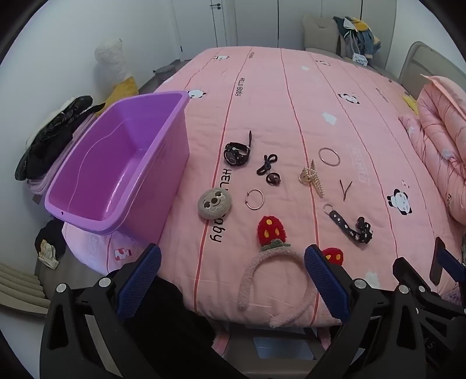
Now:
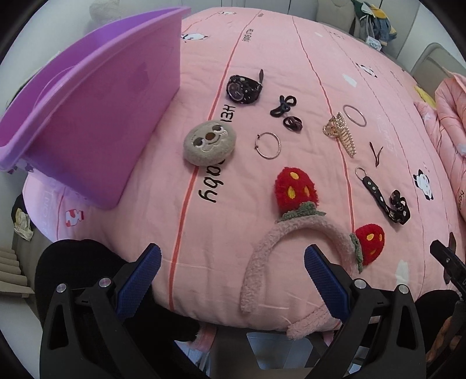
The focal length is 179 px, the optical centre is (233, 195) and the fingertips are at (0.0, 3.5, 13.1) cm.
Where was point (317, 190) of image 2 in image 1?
[285, 230]
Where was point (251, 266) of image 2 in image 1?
[243, 279]
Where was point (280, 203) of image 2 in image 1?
[260, 241]
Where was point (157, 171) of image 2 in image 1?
[182, 223]
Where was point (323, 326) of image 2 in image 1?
[296, 319]
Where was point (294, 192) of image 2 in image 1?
[268, 233]
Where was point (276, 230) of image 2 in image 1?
[257, 257]
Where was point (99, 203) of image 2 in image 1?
[143, 244]
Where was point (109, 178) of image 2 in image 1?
[149, 227]
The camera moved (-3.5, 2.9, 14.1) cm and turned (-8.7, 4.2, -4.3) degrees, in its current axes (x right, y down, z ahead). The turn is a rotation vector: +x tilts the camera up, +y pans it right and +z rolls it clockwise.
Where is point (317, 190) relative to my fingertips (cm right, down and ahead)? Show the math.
In image 1: (285, 230)
Lens distortion: too large to triangulate
Depth by eye ≈ 24.8 cm
Right of the camera ≈ 12.5 cm
Down from the camera ≈ -0.6 cm
From the fingertips = (right, down, depth) - fingertips = (12.5, -0.6, 24.8) - (0.0, 3.5, 13.1) = (12.5, -4.1, 11.7) cm
Would closing now pinch that exact spot? no
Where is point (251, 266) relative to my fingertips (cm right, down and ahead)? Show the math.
In image 1: (243, 279)
Lens distortion: too large to triangulate
Depth by eye ≈ 19.4 cm
Right of the camera ≈ 2.1 cm
Down from the camera ≈ 8.3 cm
From the fingertips = (right, down, depth) - fingertips = (2.1, 8.3, 19.4) - (0.0, 3.5, 13.1) = (2.1, 4.8, 6.3) cm
Would closing now pinch that exact spot? no
